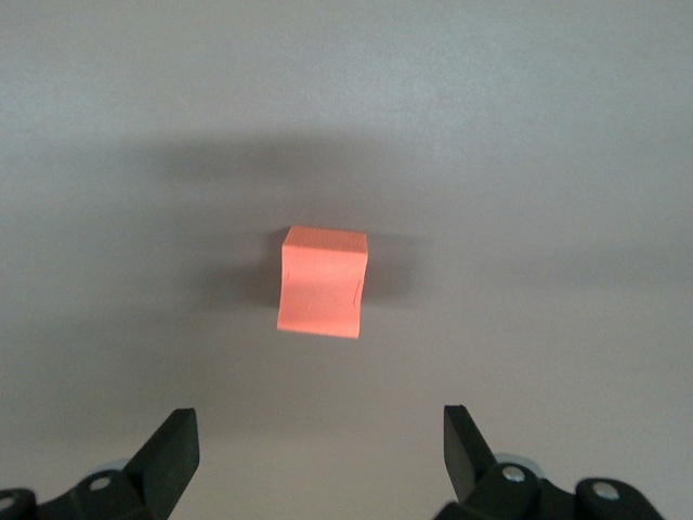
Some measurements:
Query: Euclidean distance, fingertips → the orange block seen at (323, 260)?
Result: 141 mm.
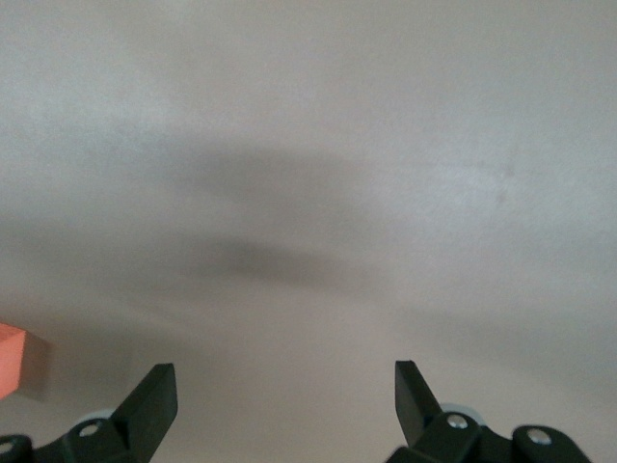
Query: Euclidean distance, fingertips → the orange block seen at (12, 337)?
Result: 309 mm.
